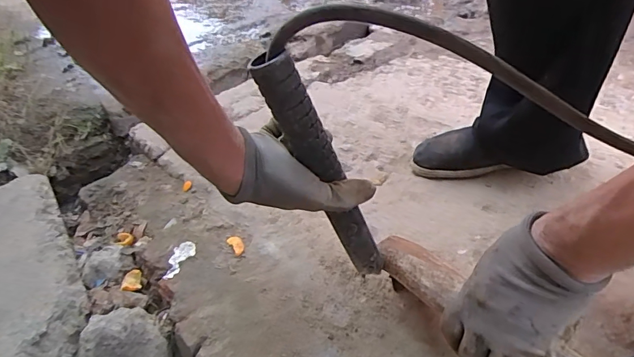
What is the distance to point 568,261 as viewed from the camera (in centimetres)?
33.1

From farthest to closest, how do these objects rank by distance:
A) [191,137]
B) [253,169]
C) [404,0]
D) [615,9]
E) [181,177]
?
[404,0] > [181,177] > [615,9] > [253,169] > [191,137]

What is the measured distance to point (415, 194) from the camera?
67.5cm

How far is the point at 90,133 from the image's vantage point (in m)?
1.115

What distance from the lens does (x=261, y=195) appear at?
39.2 centimetres

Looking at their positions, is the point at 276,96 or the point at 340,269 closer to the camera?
the point at 276,96

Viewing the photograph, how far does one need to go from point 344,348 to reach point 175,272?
267 mm

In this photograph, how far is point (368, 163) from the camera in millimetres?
767

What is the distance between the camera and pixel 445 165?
2.199 ft

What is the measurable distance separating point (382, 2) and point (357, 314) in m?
1.376

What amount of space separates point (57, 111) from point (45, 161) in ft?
0.489

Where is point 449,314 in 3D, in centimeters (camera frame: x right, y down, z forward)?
(12.4, 12.7, 40.5)

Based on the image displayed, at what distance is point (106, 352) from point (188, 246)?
180mm

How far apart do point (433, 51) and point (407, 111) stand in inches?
12.57

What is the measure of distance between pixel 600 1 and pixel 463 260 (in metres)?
0.334

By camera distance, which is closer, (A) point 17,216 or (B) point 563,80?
(B) point 563,80

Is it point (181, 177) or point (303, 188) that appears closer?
point (303, 188)

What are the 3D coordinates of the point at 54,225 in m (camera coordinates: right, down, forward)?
(-0.480, 0.086, 0.791)

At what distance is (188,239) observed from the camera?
66.7 centimetres

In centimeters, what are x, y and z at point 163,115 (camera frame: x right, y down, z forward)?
(-11.0, -4.5, 30.9)

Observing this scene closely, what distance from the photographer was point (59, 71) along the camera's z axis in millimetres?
1391

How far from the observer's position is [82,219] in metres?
0.830

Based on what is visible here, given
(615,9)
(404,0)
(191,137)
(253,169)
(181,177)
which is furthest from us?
(404,0)
